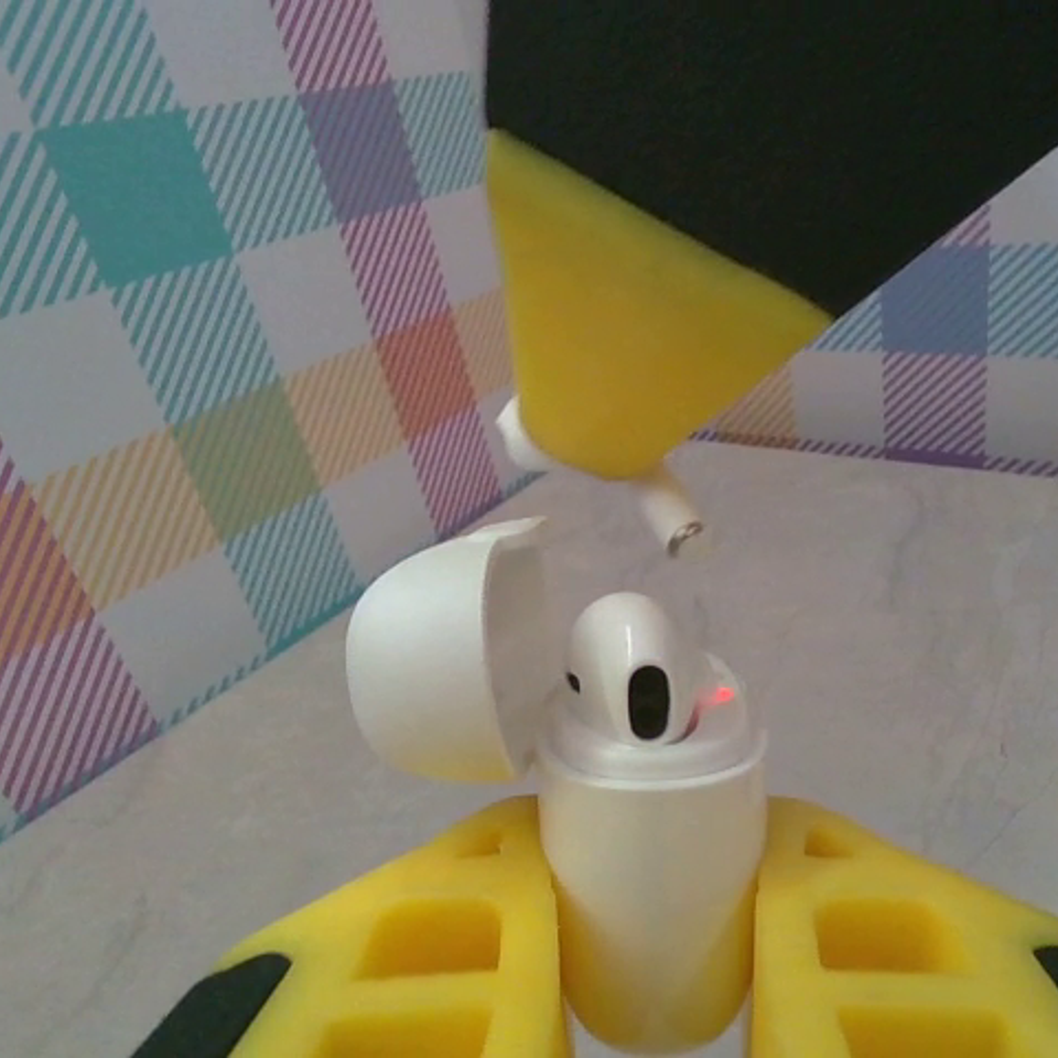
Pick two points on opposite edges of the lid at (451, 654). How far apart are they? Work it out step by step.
Real size ≈ 2.0 cm
Endpoints: (439, 545), (466, 779)
Apparent size = √((466 - 439)² + (779 - 545)²) = 236 px
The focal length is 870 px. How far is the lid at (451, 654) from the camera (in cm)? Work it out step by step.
Depth = focal length · real size / apparent size = 870 · 2.0 / 236 = 7.4 cm
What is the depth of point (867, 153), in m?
0.066
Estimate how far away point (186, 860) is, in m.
0.439
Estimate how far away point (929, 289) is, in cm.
70.3
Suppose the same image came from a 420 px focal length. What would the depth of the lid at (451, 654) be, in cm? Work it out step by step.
Depth = focal length · real size / apparent size = 420 · 2.0 / 236 = 3.6 cm
